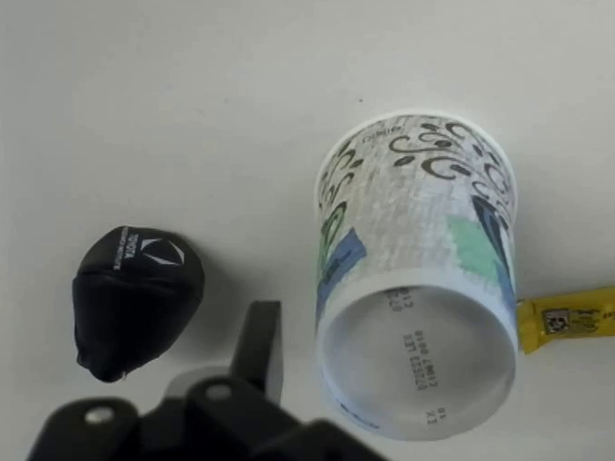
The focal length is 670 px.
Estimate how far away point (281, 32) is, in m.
0.267
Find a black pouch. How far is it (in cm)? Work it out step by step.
Pixel: (138, 298)
Edges: (83, 367), (174, 233)
Size in pixels = √((174 - 83)² + (367 - 233)²) = 162 px
True size ≈ 6.9 cm
Distance from the camera = focal length · true size / size in pixels = 670 · 6.9 / 162 = 28.5 cm
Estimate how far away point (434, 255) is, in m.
0.194
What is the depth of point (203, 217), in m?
0.311
